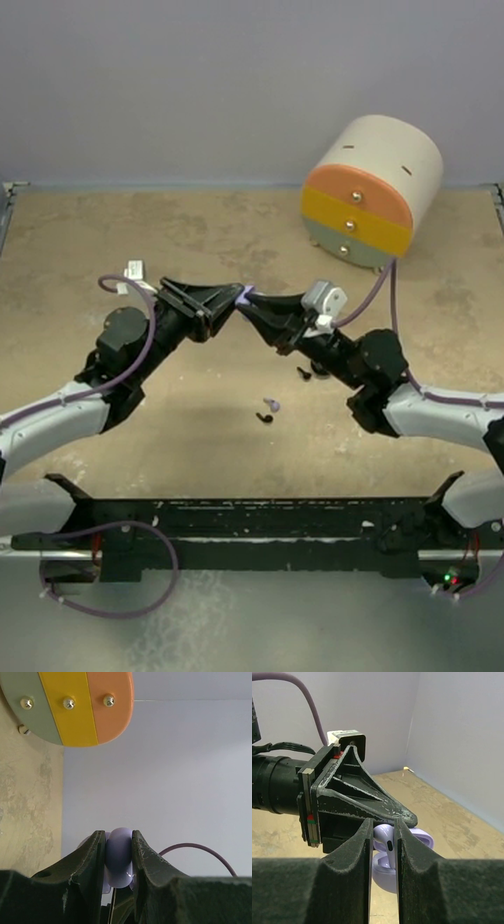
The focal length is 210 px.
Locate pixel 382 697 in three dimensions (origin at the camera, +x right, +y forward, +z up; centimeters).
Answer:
(1.6, 71.4, 34.9)

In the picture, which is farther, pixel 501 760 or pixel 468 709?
pixel 468 709

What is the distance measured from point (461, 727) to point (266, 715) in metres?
0.568

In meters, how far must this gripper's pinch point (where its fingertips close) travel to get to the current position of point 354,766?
0.081

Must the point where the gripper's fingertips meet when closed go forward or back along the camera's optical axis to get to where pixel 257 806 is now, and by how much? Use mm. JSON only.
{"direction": "forward", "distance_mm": 55}

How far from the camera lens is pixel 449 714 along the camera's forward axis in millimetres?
668

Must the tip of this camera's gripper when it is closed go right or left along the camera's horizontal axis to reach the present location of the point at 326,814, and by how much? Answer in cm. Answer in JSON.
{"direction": "left", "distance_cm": 4.9}

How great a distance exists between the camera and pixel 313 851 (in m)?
0.464

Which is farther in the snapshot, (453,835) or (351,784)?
(453,835)

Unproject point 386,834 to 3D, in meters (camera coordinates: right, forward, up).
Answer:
(0.005, 0.119, -0.021)

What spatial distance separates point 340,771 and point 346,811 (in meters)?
0.053

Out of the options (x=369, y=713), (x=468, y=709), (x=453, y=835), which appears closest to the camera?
(x=453, y=835)

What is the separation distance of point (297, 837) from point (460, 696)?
0.611 metres

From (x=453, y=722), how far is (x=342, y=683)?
1.207 ft

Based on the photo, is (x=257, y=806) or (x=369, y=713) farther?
(x=369, y=713)

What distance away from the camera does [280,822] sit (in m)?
0.535

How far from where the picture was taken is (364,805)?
161mm

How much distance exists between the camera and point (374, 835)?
106 millimetres

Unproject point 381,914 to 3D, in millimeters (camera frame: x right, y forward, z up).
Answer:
(5, 348, -199)

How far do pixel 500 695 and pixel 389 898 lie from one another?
556mm

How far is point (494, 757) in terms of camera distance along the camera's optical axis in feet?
1.858

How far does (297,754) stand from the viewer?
2.139 ft

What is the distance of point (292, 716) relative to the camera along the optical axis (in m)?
0.596

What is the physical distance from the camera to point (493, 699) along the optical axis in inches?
21.02

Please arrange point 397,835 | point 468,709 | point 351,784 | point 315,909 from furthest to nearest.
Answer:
1. point 468,709
2. point 351,784
3. point 397,835
4. point 315,909

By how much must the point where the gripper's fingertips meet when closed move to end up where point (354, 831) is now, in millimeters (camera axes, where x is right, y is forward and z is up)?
(-26, 35, -12)
